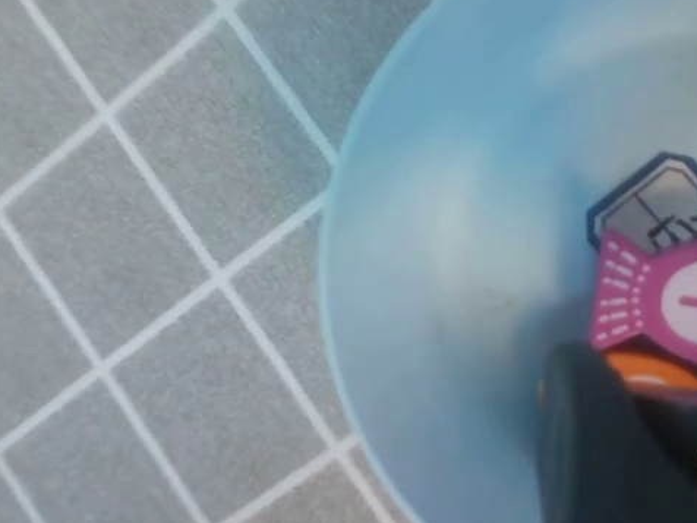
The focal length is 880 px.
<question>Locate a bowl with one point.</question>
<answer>column 485, row 240</answer>
